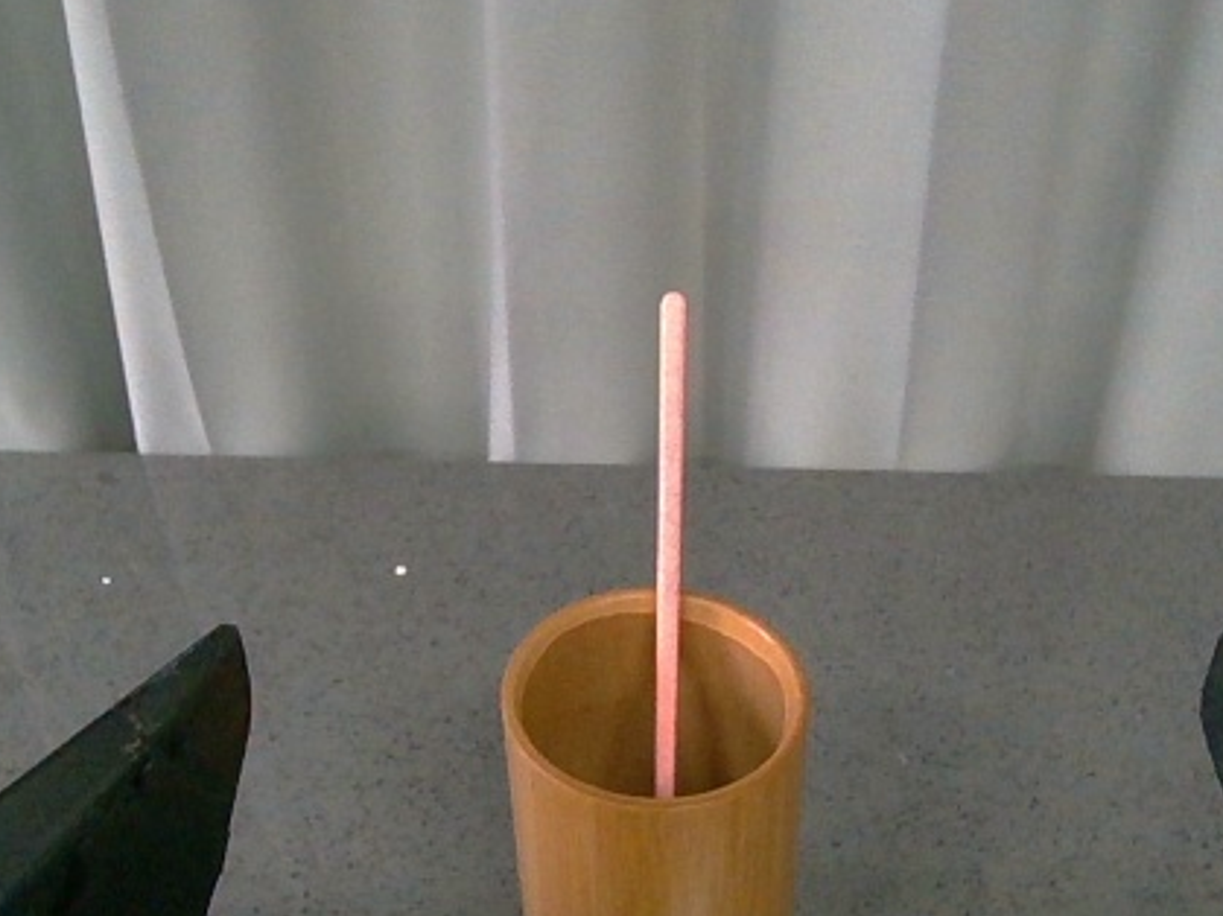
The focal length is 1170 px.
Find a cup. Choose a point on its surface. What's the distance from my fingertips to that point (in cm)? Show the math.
Where the fingertips would meet: pixel (700, 661), depth ~ 10.0 cm
Cup: pixel (655, 897), depth ~ 29.6 cm
Forward = object depth - fingertip depth = 29.6 - 10.0 = 19.6 cm
Right of the fingertips ~ 0.4 cm
Down from the fingertips ~ 10.5 cm
Distance = sqrt(forward**2 + right**2 + down**2) = sqrt(19.6**2 + 0.4**2 + 10.5**2) = 22.2 cm
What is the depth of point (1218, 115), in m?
0.54
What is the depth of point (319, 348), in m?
0.65
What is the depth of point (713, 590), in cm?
55.5
